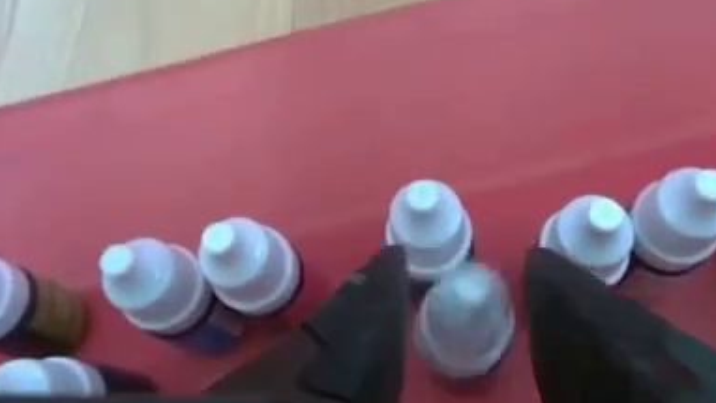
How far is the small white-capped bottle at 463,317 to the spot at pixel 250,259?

4.2cm

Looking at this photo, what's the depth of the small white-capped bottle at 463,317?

11.4cm

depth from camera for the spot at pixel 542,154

15.4cm

